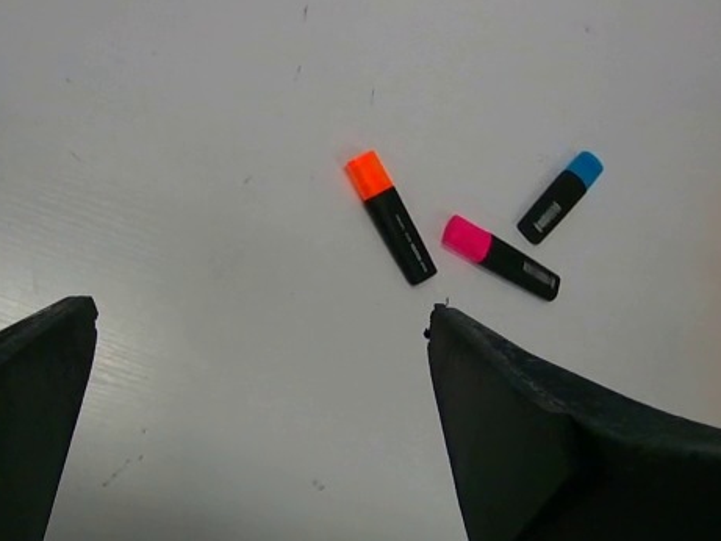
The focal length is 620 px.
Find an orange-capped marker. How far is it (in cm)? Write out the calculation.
Position in the image: (371, 182)
Edges: (358, 158), (424, 279)
Size in pixels = √((424 − 358)² + (279 − 158)²) = 138 px
Physical size ≈ 10.1 cm
Depth = focal length × physical size ÷ size in pixels = 620 × 10.1 ÷ 138 = 45.4 cm
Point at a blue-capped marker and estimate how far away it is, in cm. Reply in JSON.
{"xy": [570, 186], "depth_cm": 51.2}
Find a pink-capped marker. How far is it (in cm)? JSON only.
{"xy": [473, 241], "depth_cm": 46.4}
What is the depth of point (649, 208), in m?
0.554
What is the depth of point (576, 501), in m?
0.074
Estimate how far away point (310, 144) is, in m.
0.461
